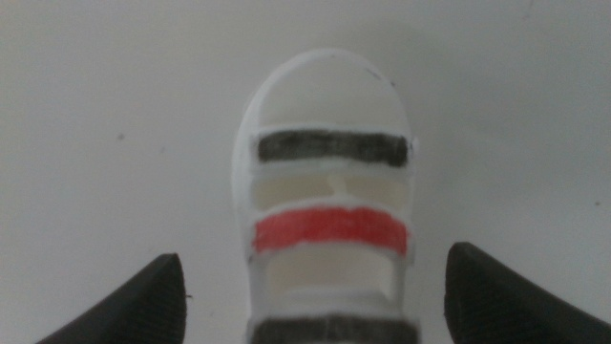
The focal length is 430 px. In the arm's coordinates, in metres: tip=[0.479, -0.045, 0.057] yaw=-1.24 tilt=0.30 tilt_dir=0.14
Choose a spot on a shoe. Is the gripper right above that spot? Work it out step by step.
Shoe: pixel (328, 229)
Going straight down, the gripper lands at: (323, 278)
Error right in the image ≈ 0.000 m
Error up in the image ≈ 0.017 m
Image right, in the arm's axes = (cos(yaw), sin(yaw)) = (cos(-1.24), sin(-1.24)) = (0.325, -0.946)
Image up, in the arm's axes = (-sin(yaw), cos(yaw)) = (0.946, 0.325)
Move = error right · image right + error up · image up = 0.000 · (0.325, -0.946) + 0.017 · (0.946, 0.325) = (0.016, 0.006) m
Goal = tip + move = (0.479, -0.045) + (0.016, 0.006) = (0.495, -0.039) m
Length of the move = √(0.016² + 0.006²) = 0.017 m
Lined up (within 0.02 m)? 0.017 < 0.02, so yes
